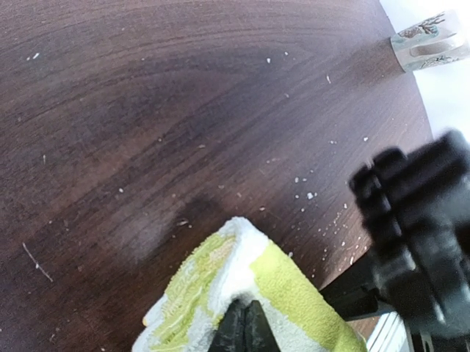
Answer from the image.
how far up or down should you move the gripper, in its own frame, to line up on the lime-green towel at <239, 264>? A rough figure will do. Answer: up by 24 mm
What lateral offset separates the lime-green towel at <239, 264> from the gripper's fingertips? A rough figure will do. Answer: left by 2 mm
